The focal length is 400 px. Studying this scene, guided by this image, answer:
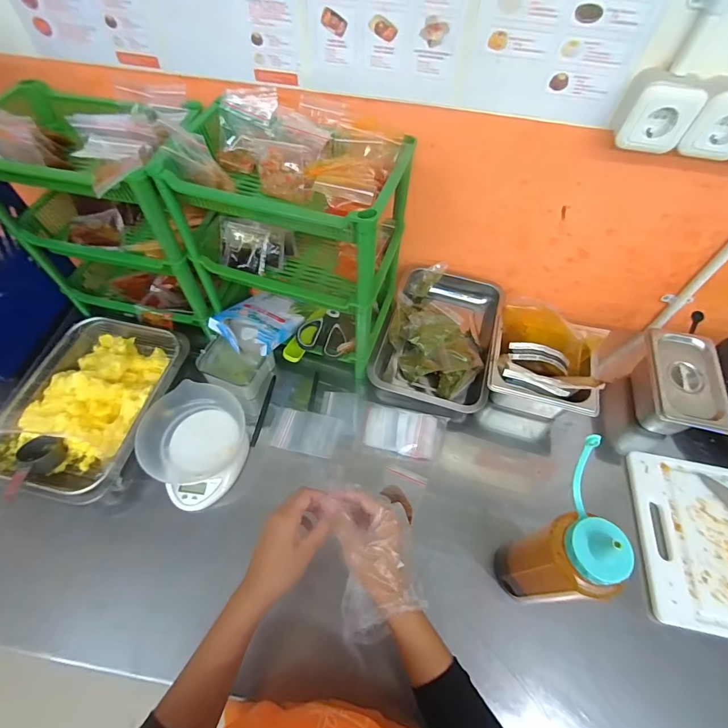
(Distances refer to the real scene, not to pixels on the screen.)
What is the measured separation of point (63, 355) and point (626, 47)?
970 millimetres

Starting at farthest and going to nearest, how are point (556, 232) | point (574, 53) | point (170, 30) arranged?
point (556, 232), point (170, 30), point (574, 53)

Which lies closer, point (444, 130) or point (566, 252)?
point (444, 130)

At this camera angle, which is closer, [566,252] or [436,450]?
[436,450]

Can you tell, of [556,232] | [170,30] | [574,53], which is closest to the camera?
[574,53]

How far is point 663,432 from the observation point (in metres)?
0.683

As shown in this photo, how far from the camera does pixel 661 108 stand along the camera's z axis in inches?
20.24

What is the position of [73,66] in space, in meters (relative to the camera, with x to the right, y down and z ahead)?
(-0.502, -0.514, 0.684)

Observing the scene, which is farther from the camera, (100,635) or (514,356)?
(514,356)

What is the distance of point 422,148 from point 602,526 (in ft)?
2.010

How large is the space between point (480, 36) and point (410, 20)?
0.095 metres

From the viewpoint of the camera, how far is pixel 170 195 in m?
0.515

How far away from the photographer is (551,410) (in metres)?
0.695

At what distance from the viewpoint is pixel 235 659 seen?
1.266ft

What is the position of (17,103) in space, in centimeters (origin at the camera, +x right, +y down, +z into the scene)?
(-52.7, -39.6, 60.1)

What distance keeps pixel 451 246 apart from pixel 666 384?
1.486ft

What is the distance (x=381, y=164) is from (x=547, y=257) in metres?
0.443

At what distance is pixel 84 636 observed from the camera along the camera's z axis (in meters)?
0.524

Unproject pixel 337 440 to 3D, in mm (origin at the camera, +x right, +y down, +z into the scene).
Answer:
(-45, 128, 658)

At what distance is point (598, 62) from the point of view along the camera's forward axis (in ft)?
1.721

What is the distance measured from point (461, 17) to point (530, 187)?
0.269m

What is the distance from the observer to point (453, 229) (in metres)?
0.786

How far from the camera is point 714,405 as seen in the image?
62.1cm
